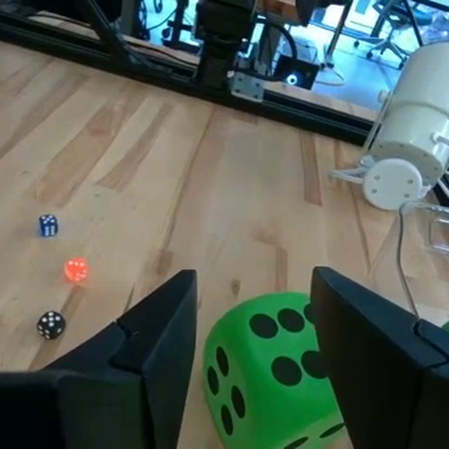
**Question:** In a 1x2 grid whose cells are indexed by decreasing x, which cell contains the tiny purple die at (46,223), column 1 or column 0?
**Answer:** column 1

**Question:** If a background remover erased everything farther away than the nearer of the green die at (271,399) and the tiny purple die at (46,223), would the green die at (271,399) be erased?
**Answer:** no

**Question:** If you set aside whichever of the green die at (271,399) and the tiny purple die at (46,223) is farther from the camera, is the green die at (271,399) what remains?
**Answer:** yes

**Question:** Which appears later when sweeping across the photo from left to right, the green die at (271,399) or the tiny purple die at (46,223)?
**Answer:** the green die

